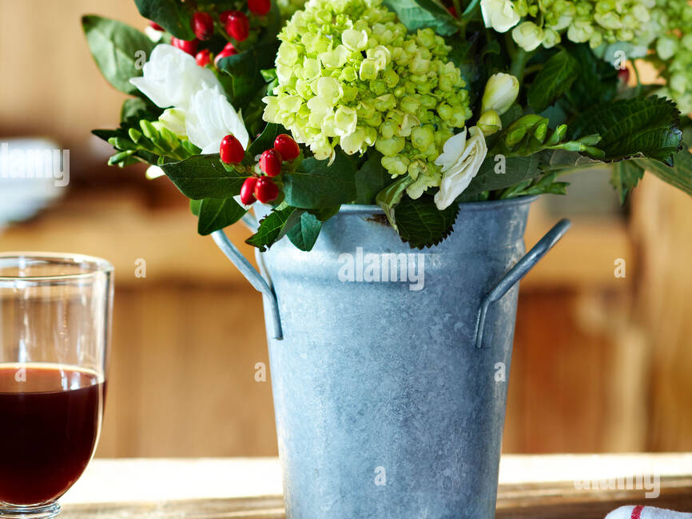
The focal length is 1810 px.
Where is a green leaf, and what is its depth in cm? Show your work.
Position in the image: (632, 127)
Edge pixels: (570, 124), (679, 129)
Size in pixels = √((679 - 570)² + (129 - 124)²) = 109 px
True size ≈ 5.3 cm
Depth = focal length × true size / size in pixels = 1810 × 5.3 / 109 = 88.0 cm
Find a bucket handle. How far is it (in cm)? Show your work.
Position in the image: (518, 275)
Edge pixels: (474, 343), (564, 217)
Size in pixels = √((564 - 474)² + (343 - 217)²) = 155 px
True size ≈ 7.7 cm
Depth = focal length × true size / size in pixels = 1810 × 7.7 / 155 = 89.9 cm
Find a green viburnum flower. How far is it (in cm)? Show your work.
Position in the image: (367, 85)
Edge pixels: (282, 29), (447, 138)
Size in pixels = √((447 - 282)² + (138 - 29)²) = 198 px
True size ≈ 9.1 cm
Depth = focal length × true size / size in pixels = 1810 × 9.1 / 198 = 83.2 cm
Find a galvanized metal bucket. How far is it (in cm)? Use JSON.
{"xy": [390, 395], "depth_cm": 89.2}
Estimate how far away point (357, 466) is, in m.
0.900
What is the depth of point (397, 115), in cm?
82.9
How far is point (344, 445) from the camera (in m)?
0.900
